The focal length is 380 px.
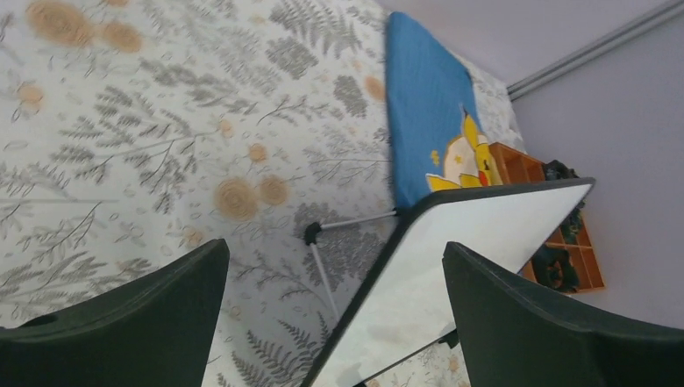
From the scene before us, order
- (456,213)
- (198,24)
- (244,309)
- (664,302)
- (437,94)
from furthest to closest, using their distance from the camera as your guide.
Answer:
(664,302), (437,94), (198,24), (244,309), (456,213)

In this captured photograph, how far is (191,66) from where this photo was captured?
1.122 ft

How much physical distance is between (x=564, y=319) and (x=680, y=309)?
0.88 m

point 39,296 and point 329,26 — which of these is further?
point 329,26

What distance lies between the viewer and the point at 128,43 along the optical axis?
1.013 feet

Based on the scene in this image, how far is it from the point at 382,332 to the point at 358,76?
358mm

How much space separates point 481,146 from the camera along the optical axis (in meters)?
0.62

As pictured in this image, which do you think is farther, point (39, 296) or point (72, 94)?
point (72, 94)

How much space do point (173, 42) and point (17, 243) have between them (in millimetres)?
206

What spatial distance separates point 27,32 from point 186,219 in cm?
16.7

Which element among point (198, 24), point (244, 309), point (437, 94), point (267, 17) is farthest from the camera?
point (437, 94)

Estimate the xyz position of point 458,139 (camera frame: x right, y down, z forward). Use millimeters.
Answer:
(190, -87, 617)

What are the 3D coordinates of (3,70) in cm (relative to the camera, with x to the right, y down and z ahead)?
(-22.1, -8.0, 24.5)

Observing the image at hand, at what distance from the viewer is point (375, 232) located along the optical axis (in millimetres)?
430

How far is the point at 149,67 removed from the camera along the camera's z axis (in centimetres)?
31.4

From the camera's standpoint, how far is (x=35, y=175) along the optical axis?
0.24 m

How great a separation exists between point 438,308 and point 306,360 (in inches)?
4.74

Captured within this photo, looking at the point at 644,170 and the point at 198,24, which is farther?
the point at 644,170

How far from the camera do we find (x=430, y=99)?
598 millimetres

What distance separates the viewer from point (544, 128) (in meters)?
0.90

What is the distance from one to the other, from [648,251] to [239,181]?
81.3cm

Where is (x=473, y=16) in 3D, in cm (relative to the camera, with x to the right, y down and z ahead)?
(24.1, -32.3, 68.8)

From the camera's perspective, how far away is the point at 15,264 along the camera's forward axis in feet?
0.71
